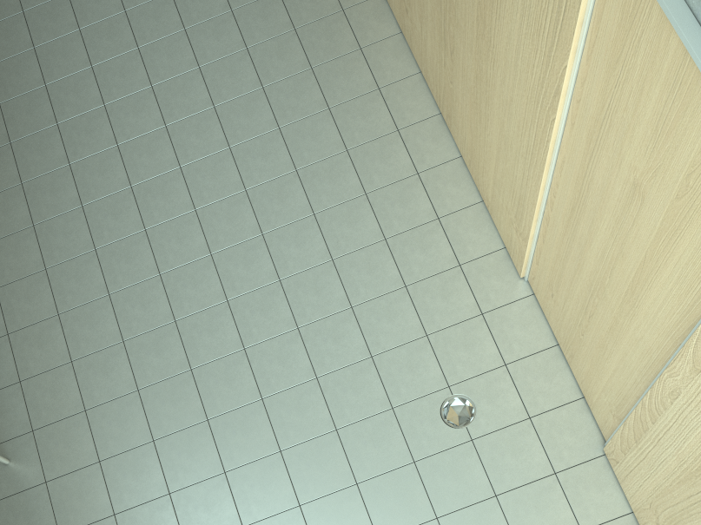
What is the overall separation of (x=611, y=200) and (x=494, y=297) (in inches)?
52.2

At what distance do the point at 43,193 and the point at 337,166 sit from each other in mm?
1830

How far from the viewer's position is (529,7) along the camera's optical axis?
313 cm

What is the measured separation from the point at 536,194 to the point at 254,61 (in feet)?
7.63

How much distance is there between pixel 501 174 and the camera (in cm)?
402

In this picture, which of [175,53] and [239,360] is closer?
[239,360]

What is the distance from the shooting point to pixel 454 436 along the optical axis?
150 inches

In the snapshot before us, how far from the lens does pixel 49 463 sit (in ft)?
13.0

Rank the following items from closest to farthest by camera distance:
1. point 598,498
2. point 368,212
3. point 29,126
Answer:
1. point 598,498
2. point 368,212
3. point 29,126

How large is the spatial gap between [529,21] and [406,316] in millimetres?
1578

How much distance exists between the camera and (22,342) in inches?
172

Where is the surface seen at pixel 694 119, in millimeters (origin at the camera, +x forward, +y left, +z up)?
(2287, -963, 379)

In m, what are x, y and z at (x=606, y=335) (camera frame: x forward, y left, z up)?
(3.31, -1.13, -0.31)

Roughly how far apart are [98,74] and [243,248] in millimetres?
1656

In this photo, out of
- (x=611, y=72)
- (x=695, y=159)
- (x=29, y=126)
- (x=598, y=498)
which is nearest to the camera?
(x=695, y=159)

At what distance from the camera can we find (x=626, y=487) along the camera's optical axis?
137 inches

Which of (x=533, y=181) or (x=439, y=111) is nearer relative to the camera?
(x=533, y=181)

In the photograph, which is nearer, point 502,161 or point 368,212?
point 502,161

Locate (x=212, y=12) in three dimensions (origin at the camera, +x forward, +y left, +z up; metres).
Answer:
(5.41, 0.89, 1.53)

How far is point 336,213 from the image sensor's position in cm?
456

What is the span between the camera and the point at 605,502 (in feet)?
11.6

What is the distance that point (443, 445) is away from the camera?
378cm

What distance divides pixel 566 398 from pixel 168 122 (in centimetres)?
297
